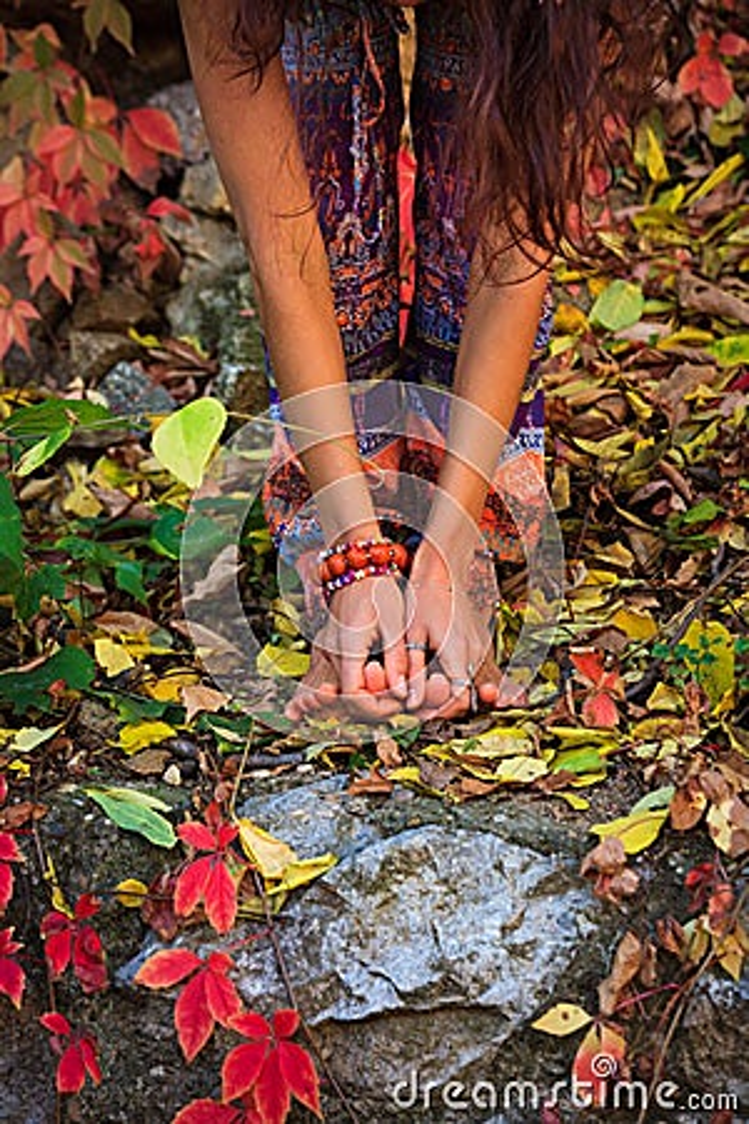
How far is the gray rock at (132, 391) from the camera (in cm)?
244.7
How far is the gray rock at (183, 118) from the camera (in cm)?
264.1
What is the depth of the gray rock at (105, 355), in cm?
251.1
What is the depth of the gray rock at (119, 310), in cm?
254.8
